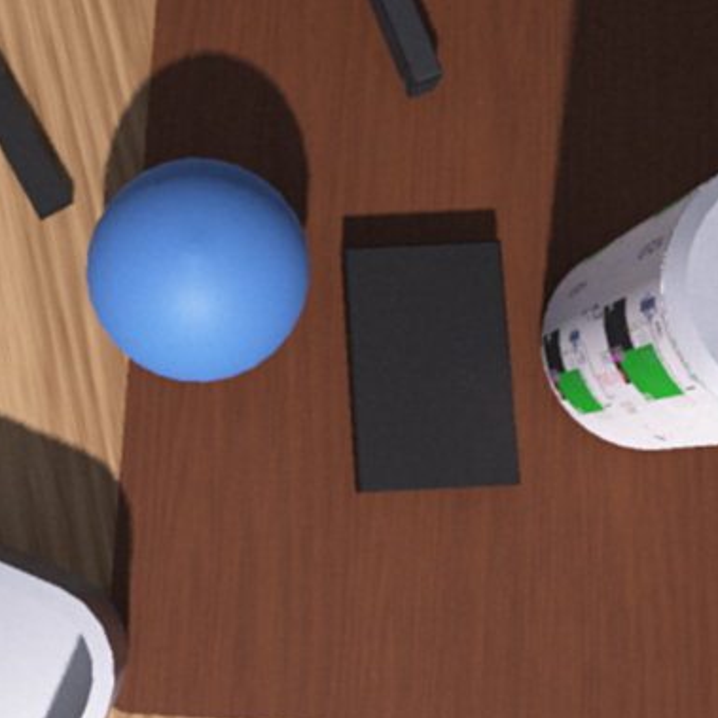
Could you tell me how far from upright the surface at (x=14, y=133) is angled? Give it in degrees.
90
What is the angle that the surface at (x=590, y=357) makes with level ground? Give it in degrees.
90
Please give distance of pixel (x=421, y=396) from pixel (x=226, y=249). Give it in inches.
3
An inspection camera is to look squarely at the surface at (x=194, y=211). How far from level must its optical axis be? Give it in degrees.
69
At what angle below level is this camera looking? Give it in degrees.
82
